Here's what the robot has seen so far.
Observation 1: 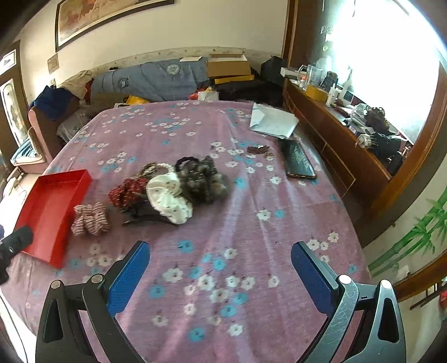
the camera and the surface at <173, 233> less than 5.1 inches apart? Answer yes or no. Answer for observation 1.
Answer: No.
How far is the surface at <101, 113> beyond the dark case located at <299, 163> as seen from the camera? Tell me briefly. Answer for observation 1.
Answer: Around 8.2 inches deeper.
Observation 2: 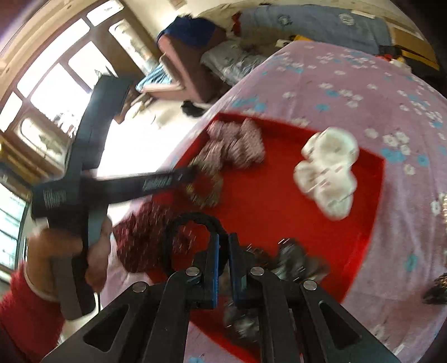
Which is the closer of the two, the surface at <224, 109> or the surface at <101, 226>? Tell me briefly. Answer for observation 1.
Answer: The surface at <101, 226>, by the look of it.
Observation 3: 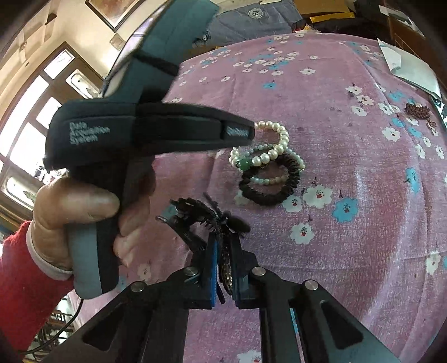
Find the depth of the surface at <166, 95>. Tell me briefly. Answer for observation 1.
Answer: It's about 54.4 inches away.
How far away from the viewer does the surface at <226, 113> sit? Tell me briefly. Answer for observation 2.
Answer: Its depth is about 9.1 inches.
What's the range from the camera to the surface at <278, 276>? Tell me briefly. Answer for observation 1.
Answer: 9.0 inches from the camera.
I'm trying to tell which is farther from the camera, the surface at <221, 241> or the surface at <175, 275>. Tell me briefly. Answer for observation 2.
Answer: The surface at <221, 241> is further away.
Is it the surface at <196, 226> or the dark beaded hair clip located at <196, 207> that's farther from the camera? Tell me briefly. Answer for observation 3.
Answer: The surface at <196, 226> is the more distant one.
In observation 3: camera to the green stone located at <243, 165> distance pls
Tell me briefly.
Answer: Estimated at 6.6 inches.
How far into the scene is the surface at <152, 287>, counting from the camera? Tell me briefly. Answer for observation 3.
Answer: The camera is 2.5 inches from the surface at <152, 287>.
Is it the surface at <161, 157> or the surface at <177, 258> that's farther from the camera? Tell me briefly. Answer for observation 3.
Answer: Probably the surface at <161, 157>.
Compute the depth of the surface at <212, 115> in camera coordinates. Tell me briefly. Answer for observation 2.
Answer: 11.2 inches from the camera.
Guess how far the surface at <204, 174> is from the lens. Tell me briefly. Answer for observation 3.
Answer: 7.9 inches, roughly.
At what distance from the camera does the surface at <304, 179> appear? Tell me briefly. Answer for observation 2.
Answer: Maybe 6.3 inches.
